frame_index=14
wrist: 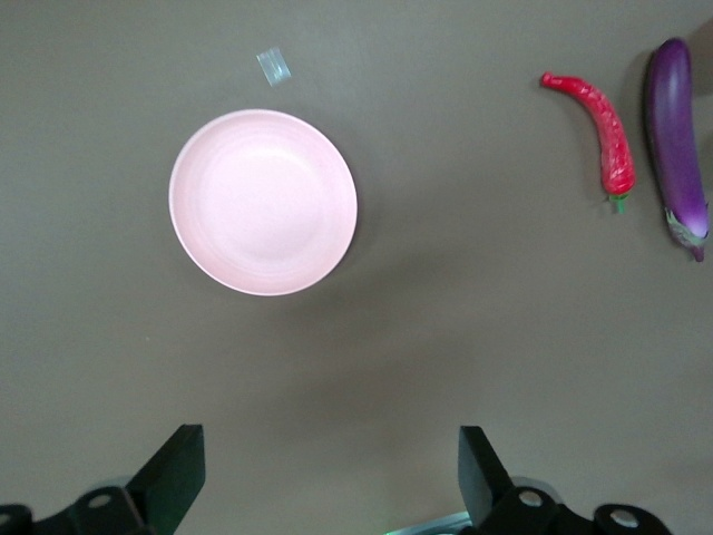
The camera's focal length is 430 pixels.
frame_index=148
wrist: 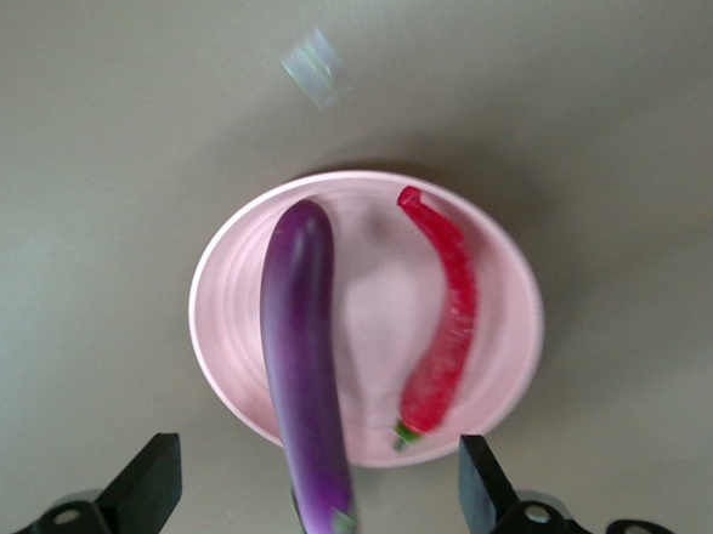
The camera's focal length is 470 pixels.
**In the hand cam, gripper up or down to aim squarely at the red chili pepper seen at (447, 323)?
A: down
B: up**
B: up

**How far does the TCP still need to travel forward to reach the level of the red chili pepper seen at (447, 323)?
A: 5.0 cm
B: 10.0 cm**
B: 10.0 cm

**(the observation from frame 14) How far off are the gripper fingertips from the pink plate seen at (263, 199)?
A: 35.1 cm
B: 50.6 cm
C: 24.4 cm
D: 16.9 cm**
A: 35.1 cm

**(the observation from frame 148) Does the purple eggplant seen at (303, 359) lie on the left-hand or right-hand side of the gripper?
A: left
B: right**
A: left

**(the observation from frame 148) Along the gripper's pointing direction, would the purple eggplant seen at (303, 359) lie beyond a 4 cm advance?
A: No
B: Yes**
B: Yes

